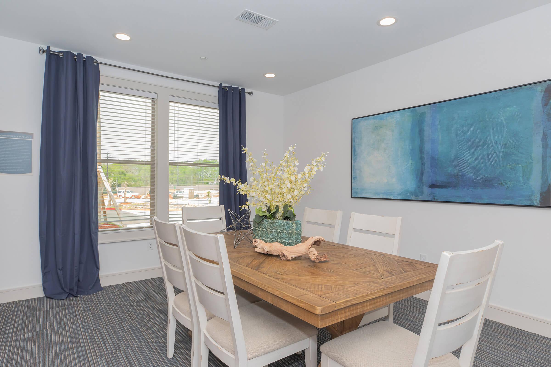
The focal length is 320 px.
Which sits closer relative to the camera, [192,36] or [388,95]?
[192,36]

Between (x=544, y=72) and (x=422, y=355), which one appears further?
(x=544, y=72)

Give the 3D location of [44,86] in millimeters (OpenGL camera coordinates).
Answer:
(-2374, 1000, -3266)

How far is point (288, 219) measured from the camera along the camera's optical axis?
2078 millimetres

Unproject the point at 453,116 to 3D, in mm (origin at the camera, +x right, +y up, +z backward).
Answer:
(1709, 642, -3057)

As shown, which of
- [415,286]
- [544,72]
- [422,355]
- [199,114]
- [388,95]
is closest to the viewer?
[422,355]

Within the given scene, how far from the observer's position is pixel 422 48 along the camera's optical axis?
3.34 metres

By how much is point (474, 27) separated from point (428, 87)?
0.62 meters

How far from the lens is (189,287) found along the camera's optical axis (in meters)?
1.70

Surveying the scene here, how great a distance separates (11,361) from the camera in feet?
6.97

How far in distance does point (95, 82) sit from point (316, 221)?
291cm

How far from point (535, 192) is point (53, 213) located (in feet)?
14.7

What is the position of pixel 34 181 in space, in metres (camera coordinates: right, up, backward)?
(-2.52, 0.03, -3.32)

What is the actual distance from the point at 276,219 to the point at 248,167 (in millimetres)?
2895

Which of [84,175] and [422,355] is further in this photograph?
[84,175]

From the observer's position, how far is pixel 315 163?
2.00m

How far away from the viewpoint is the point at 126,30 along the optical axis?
3.00 m

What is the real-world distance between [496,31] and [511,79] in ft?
1.52

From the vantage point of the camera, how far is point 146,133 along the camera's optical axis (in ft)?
13.4

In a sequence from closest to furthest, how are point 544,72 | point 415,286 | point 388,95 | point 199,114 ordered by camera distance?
point 415,286, point 544,72, point 388,95, point 199,114

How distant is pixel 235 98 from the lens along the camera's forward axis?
4637 mm

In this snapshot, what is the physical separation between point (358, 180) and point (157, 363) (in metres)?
2.90

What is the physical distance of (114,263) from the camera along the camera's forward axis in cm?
378
